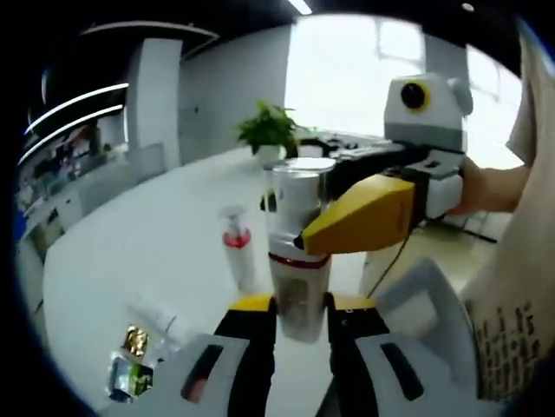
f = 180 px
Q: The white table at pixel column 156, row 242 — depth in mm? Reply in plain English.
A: The distance between the lens and the white table at pixel column 156, row 242 is 407 millimeters.
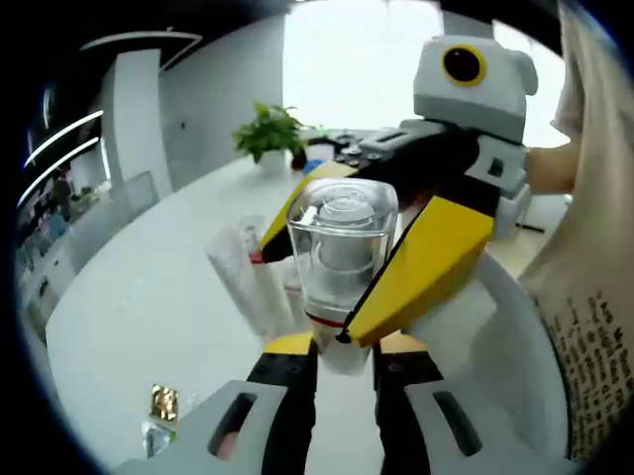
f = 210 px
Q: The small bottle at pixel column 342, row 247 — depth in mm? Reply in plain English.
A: The distance between the lens and the small bottle at pixel column 342, row 247 is 53 millimeters.
